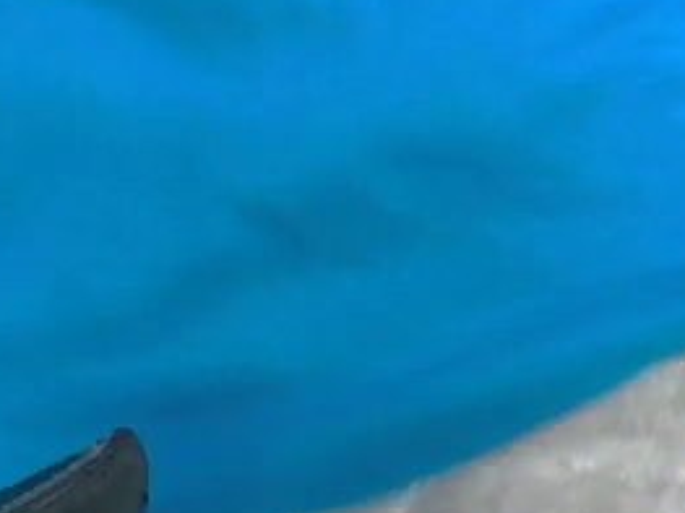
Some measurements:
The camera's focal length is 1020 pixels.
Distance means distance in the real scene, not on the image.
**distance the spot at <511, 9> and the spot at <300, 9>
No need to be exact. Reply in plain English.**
Estimated: 6 cm.

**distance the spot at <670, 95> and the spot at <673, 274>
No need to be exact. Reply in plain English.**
Estimated: 5 cm.

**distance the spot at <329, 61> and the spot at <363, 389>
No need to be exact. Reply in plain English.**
Estimated: 8 cm.

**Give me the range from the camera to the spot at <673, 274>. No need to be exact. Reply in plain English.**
It's 27 cm away.

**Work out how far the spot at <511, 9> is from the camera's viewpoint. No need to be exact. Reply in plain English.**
The camera is 27 cm from the spot at <511, 9>.

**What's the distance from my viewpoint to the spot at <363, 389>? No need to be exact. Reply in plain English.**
About 26 cm.

